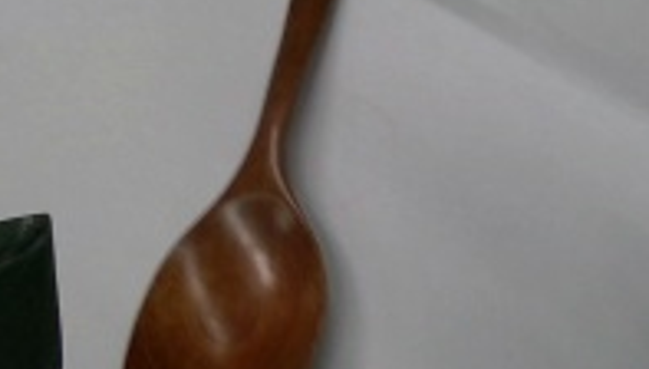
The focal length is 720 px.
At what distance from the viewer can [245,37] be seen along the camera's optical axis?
0.220m

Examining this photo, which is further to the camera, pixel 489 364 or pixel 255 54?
pixel 255 54

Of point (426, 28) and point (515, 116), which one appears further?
point (426, 28)

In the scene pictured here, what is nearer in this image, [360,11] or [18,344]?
[18,344]

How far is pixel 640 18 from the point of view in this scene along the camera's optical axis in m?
0.197

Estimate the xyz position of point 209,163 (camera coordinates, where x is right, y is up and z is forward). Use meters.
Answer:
(-0.031, 0.006, 0.192)

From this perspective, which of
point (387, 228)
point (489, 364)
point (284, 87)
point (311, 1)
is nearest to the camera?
point (489, 364)

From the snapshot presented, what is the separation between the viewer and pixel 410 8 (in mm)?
215

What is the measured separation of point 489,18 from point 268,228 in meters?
0.095

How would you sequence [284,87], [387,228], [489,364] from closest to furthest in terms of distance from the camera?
[489,364] → [387,228] → [284,87]

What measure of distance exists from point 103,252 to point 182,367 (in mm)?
48

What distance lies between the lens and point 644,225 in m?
0.159

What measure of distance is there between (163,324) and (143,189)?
1.94 inches

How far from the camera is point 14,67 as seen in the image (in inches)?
9.10

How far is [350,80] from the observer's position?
0.202m

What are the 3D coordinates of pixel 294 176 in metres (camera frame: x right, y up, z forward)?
(-0.008, 0.002, 0.184)

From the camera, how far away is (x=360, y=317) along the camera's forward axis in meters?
0.157

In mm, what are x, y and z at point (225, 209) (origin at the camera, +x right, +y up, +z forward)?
(-23, -6, 167)

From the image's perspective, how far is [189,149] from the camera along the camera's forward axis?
0.196m

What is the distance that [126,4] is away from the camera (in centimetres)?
24.1

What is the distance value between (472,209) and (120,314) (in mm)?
87

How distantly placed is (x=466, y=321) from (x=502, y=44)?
0.085 metres
